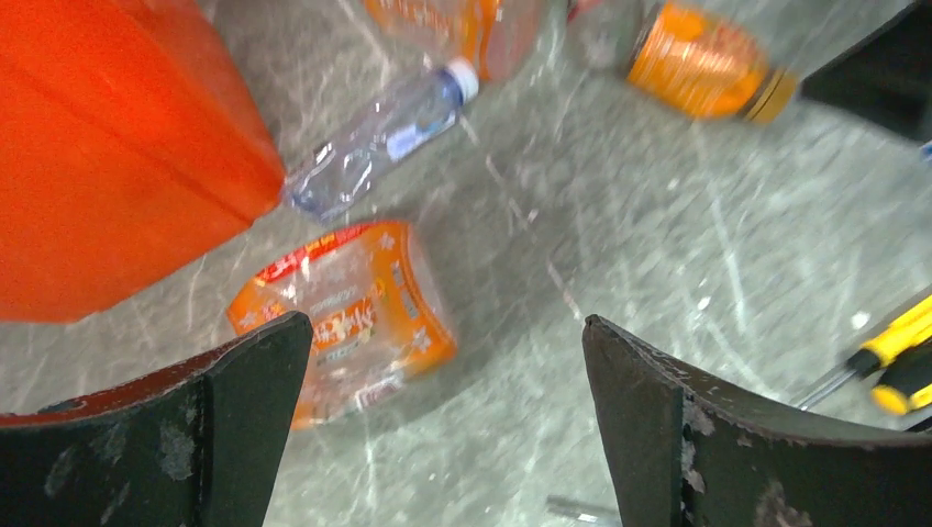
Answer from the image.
How far am I from the orange label at (x=700, y=63), measured at the fingertips? Use inches. Return JSON.

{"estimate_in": 11.8}

how far r the fingers from the yellow-handled screwdriver at (x=907, y=332)
Use inches. Return JSON.

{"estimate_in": 13.5}

The bottle at (x=415, y=109), left or right of the fingertips, and how much? Use inches. Return JSON. Positive means right.

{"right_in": -1.3}

please estimate depth for the white cap
Use inches. Return JSON.

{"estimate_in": 14.5}

How far must I push the gripper forward so the fingertips line up with the bottle at (x=415, y=109)? Use inches. Return JSON.

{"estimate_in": 9.5}

